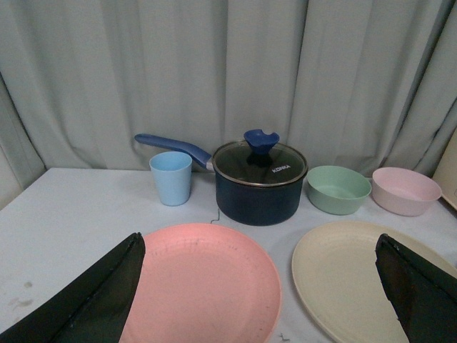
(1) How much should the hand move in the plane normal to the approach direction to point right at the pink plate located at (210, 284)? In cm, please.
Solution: 3.4 centimeters left, 25.5 centimeters down
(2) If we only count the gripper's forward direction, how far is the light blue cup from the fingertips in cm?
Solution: About 36.1 centimeters
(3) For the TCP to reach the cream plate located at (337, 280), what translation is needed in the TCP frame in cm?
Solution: 14.4 centimeters right, 25.5 centimeters down, 19.2 centimeters forward
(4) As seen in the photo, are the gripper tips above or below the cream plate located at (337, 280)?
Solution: Above
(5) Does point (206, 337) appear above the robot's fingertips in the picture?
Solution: No
